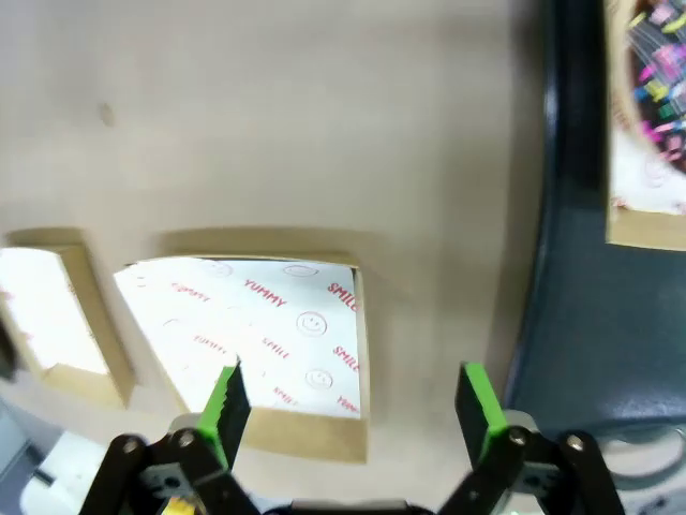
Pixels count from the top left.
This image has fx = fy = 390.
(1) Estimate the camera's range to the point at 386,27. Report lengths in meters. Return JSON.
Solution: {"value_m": 0.140}
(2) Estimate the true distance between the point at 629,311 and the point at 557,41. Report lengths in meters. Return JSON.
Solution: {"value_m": 0.146}
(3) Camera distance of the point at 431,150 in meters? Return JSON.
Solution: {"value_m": 0.162}
